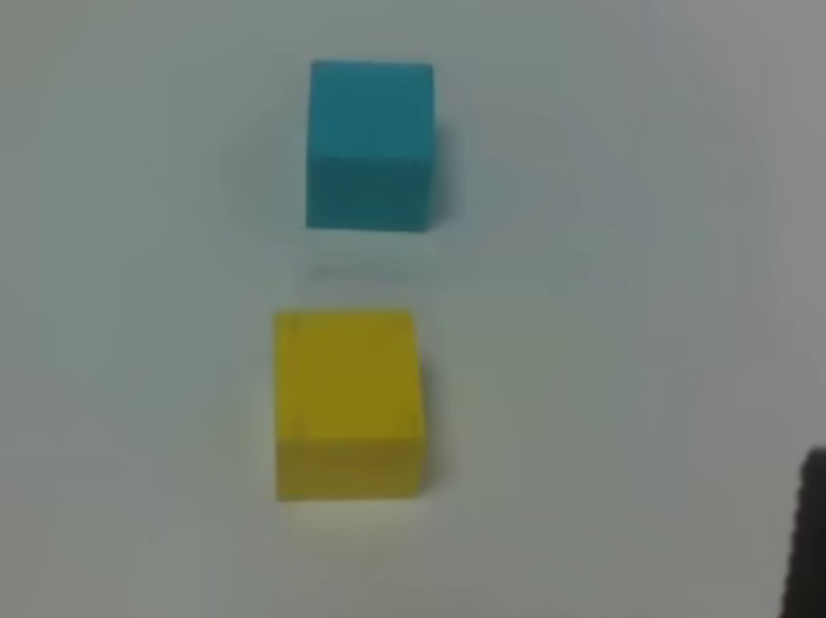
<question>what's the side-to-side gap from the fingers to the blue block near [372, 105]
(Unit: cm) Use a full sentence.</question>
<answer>Measured left/right from the fingertips, the blue block near [372, 105] sits 3.1 centimeters right.</answer>
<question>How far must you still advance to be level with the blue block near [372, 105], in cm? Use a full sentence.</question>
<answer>In the gripper's forward direction, the gap from the tips to the blue block near [372, 105] measures 29.9 centimeters.</answer>
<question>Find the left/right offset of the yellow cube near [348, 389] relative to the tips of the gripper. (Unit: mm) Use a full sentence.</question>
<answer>Laterally, the yellow cube near [348, 389] lies away from the gripper tips by 19 millimeters right.</answer>
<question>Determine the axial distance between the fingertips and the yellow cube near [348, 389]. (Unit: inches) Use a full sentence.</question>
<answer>The forward distance from the fingertips along the tool axis to the yellow cube near [348, 389] is 8.4 inches.</answer>
